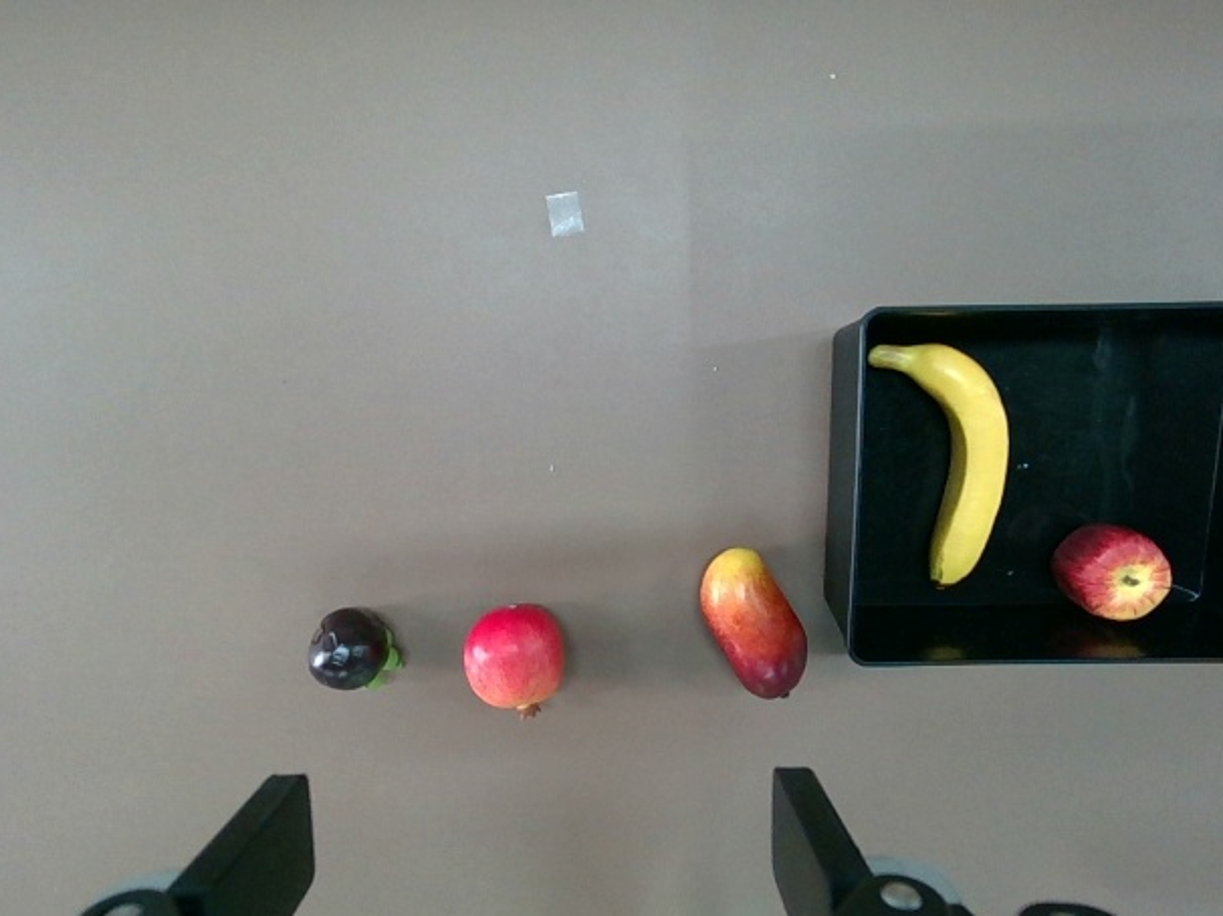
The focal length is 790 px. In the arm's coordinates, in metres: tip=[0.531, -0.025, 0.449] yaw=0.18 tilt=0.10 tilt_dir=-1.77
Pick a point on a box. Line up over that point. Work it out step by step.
Box: at (844, 485)
Where the gripper would land: (604, 464)
Gap right in the image: about 0.170 m
Gap up in the image: about -0.009 m
Image right, in the arm's axes = (cos(yaw), sin(yaw)) = (cos(0.18), sin(0.18)) = (0.984, 0.179)
Image up, in the arm's axes = (-sin(yaw), cos(yaw)) = (-0.179, 0.984)
Move = gap right * image right + gap up * image up = 0.170 * (0.984, 0.179) + (-0.009) * (-0.179, 0.984) = (0.169, 0.022) m
Goal = tip + move = (0.531, -0.025) + (0.169, 0.022) = (0.700, -0.003) m
Distance to move = sqrt(0.169^2 + 0.022^2) = 0.170 m
Already lined up (within 0.02 m)? 0.170 >= 0.02, so no
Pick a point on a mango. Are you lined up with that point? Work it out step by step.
Mango: at (749, 624)
Where the gripper would land: (604, 464)
Gap right in the image: about 0.107 m
Gap up in the image: about -0.115 m
Image right, in the arm's axes = (cos(yaw), sin(yaw)) = (cos(0.18), sin(0.18)) = (0.984, 0.179)
Image up, in the arm's axes = (-sin(yaw), cos(yaw)) = (-0.179, 0.984)
Move = gap right * image right + gap up * image up = 0.107 * (0.984, 0.179) + (-0.115) * (-0.179, 0.984) = (0.126, -0.094) m
Goal = tip + move = (0.531, -0.025) + (0.126, -0.094) = (0.657, -0.119) m
Distance to move = sqrt(0.126^2 + (-0.094)^2) = 0.157 m
Lined up (within 0.02 m)? 0.157 >= 0.02, so no
